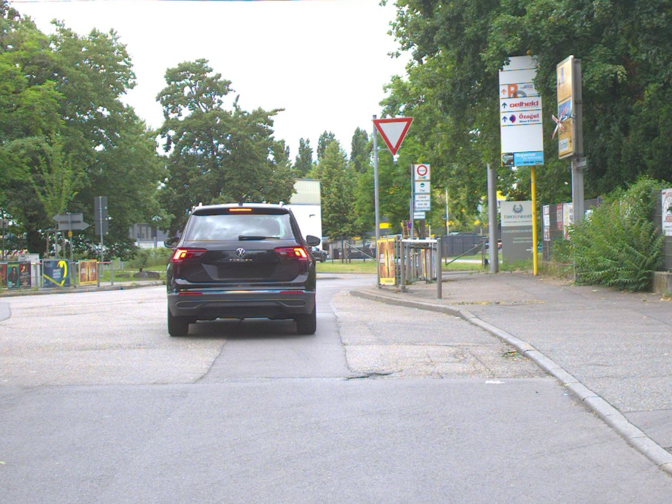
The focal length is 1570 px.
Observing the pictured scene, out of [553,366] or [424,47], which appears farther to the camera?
[424,47]

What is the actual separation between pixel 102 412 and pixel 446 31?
27944 mm

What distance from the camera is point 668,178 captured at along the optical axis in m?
26.7

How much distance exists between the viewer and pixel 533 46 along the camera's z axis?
107ft

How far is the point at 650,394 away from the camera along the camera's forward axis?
12.1 meters

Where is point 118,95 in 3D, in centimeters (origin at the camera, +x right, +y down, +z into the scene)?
(-1018, -728, 7372)

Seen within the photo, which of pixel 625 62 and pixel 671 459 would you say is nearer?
pixel 671 459

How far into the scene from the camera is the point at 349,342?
59.3ft

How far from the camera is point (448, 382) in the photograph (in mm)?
13600

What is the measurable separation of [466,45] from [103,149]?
114 feet

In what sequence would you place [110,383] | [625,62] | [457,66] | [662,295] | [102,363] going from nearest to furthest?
[110,383], [102,363], [662,295], [625,62], [457,66]

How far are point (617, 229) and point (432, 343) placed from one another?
8.63m

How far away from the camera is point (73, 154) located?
67441mm

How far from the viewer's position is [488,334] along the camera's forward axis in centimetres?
1904

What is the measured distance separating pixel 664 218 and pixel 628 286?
4.40ft

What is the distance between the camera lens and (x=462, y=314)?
22483 mm

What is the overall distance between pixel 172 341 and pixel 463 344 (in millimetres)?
3486

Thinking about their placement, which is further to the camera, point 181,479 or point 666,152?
point 666,152

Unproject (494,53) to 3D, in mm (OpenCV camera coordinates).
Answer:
(3475, -4324, 34283)

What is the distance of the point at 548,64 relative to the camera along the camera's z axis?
118 ft

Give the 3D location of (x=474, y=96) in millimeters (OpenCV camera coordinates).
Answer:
(3622, -4013, 40819)

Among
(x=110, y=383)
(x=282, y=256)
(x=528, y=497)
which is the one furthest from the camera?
(x=282, y=256)

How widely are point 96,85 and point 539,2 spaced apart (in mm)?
41060
